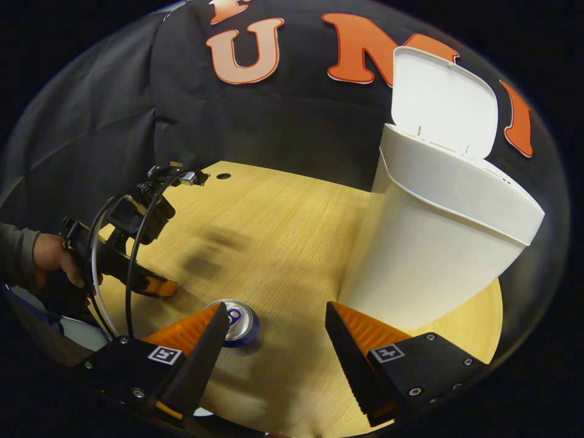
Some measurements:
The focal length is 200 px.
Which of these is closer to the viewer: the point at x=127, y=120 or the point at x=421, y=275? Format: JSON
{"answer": "point at x=421, y=275"}
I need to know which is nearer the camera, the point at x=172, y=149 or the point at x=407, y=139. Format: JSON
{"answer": "point at x=407, y=139"}
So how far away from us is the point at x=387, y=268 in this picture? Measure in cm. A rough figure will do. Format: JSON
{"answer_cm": 17}
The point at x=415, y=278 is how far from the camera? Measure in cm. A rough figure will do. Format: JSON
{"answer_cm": 16}
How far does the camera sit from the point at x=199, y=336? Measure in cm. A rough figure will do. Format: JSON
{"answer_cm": 9}
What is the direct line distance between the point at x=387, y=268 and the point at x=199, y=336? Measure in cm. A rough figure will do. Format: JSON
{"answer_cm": 17}
